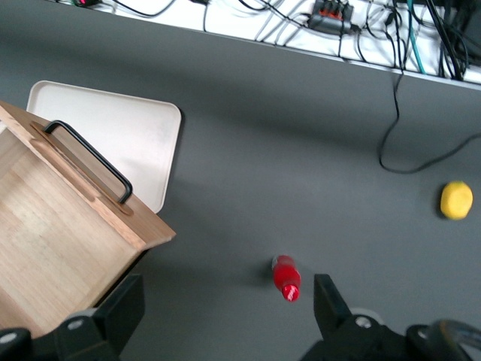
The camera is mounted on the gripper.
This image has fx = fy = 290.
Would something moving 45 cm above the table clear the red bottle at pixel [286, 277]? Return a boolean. true
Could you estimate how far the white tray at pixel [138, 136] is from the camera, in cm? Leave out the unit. 69
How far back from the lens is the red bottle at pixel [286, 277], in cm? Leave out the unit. 52
